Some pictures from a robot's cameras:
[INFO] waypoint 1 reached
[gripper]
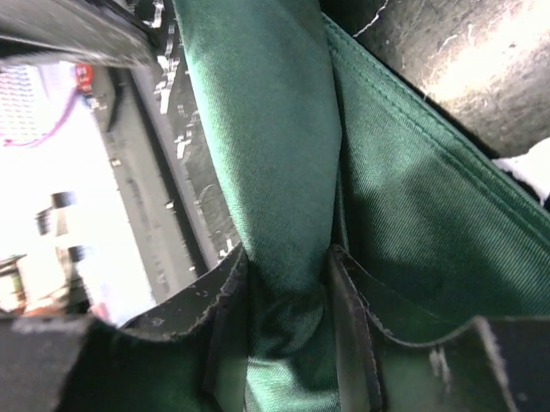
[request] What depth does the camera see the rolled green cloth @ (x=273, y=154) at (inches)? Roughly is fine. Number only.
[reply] 5
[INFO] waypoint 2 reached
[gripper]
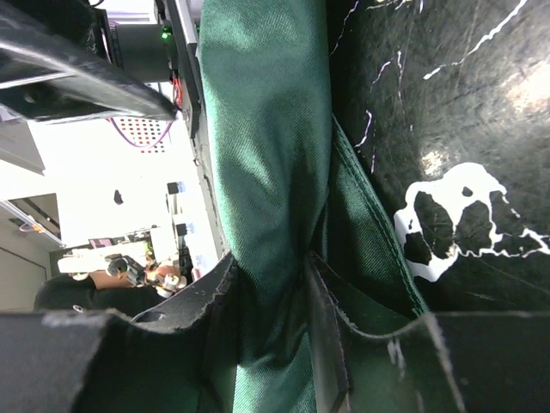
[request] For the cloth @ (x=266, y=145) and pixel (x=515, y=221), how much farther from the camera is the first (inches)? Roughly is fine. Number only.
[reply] 2
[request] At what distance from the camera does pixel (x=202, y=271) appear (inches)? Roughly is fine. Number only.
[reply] 25
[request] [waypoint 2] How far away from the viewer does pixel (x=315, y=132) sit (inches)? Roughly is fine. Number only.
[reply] 5
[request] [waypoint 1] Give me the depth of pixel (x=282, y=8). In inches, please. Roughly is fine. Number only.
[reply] 5
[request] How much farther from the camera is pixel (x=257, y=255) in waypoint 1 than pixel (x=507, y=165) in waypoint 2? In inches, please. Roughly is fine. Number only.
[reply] 2
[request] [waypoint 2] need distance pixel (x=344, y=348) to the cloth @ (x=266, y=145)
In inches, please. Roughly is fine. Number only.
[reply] 3
